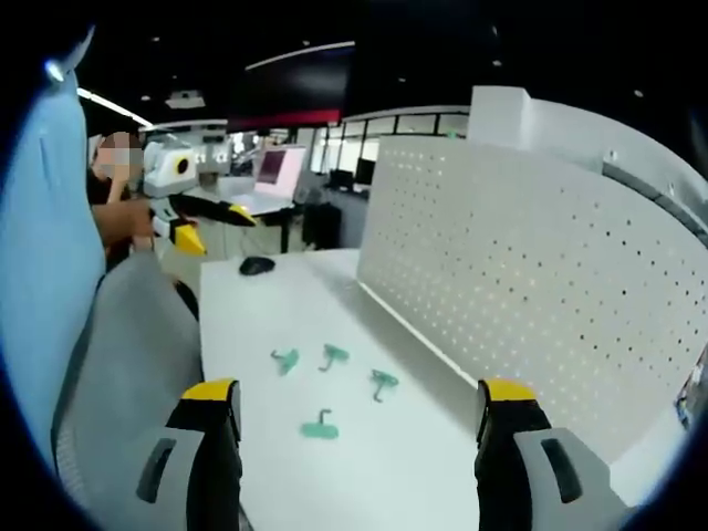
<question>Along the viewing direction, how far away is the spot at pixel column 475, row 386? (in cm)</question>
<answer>33.2 centimeters</answer>
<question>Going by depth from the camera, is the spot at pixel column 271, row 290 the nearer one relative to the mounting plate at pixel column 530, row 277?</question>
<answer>no</answer>
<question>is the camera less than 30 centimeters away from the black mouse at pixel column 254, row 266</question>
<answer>no</answer>
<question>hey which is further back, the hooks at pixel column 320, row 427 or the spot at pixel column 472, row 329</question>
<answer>the spot at pixel column 472, row 329</answer>
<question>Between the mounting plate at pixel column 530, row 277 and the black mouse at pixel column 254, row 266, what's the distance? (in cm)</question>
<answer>58.1 centimeters</answer>
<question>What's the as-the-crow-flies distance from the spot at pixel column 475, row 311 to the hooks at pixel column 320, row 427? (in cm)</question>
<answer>27.9 centimeters</answer>
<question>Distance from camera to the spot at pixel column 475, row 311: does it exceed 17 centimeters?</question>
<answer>yes</answer>
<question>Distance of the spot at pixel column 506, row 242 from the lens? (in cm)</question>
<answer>27.7 centimeters</answer>
